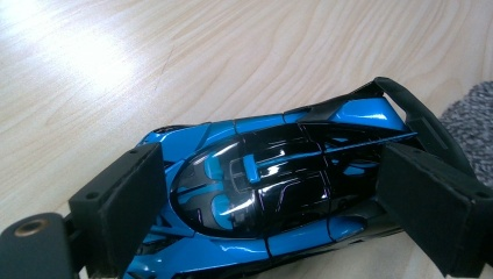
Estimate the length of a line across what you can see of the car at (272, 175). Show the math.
Physical span ≈ 6.2 cm
Edges: (260, 117), (292, 260)
Span in the image = sqrt((292 - 260)^2 + (260 - 117)^2) = 147 px
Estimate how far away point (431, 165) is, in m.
0.07
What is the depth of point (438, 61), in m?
0.19
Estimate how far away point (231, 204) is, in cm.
9.3
